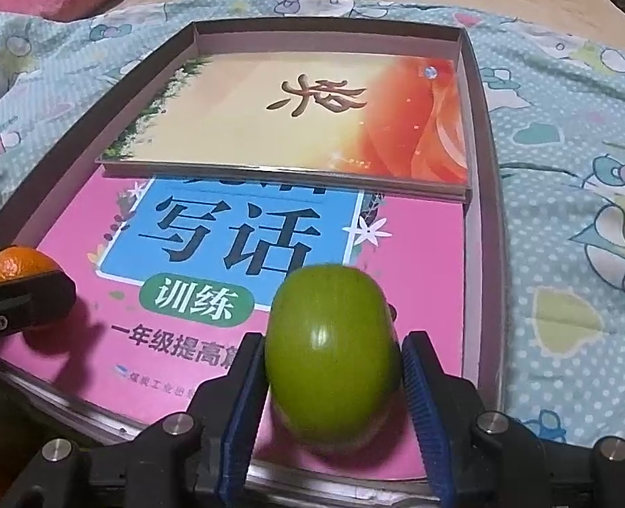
Prompt: So how far away from us is the point at <578, 182> in this picture, in inches? Roughly is fine.
Response: ~7 inches

Prompt: What is the direct line distance between the point at <343, 177> and the point at <408, 492>, in inches? Roughly is fine.
Response: ~5 inches

Prompt: What's the spatial distance between the point at <578, 182> and the point at <92, 161>, in inches? Roughly is fine.
Response: ~11 inches

Prompt: Camera-wise, the point at <369, 55> or the point at <547, 232>, which is closer?
Response: the point at <547, 232>

Prompt: Length of the straight line joining the point at <547, 232> and the point at <369, 55>, in inches? Roughly is fine.
Response: ~7 inches

